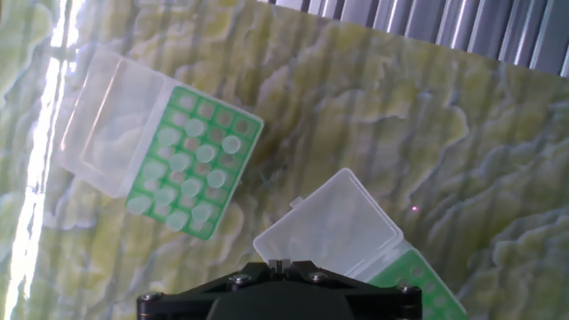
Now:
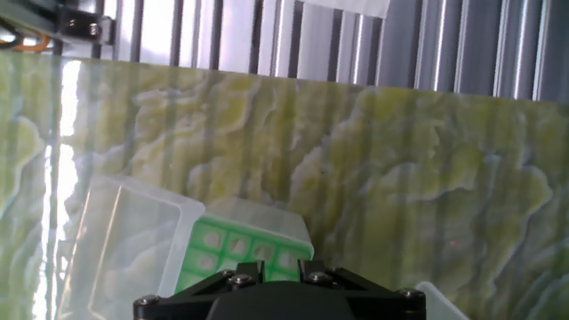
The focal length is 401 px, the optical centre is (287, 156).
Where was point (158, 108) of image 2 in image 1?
[156, 13]
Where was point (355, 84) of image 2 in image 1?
[323, 16]
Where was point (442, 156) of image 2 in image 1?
[385, 87]
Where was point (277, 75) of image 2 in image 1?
[259, 0]
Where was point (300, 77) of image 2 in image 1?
[278, 4]
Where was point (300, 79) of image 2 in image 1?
[278, 6]
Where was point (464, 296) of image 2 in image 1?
[384, 204]
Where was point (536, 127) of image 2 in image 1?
[465, 75]
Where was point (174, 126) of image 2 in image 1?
[167, 30]
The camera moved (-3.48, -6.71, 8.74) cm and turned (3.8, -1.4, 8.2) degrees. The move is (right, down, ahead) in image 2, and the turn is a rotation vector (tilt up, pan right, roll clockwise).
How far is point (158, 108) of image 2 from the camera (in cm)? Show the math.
In image 1: (156, 13)
Lens distortion: small
With the camera's turn undone = (156, 13) rotated by (-3.8, 1.4, -8.2) degrees = (153, 62)
Disparity in y = 62 - 108 = -46 px
Pixels from centre = 62 - 156 = -94 px
Depth = (focal length * move down - pixels from centre * move ahead) / disparity = (401 * (-6.71) - (-94) * 8.74) / (-46) = (-2690.71 - (-821.56)) / (-46) = -1869.15 / (-46) = 40.6 cm
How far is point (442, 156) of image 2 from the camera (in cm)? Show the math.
In image 1: (385, 87)
Lens distortion: small
With the camera's turn undone = (385, 87) rotated by (-3.8, 1.4, -8.2) degrees = (385, 100)
Disparity in x = 385 - 442 = -57 px
Pixels from centre = 385 - 287 = 98 px
Depth = (focal length * move right - pixels from centre * move ahead) / disparity = (401 * (-3.48) - 98 * 8.74) / (-57) = (-1395.48 - 856.52) / (-57) = -2252 / (-57) = 39.5 cm
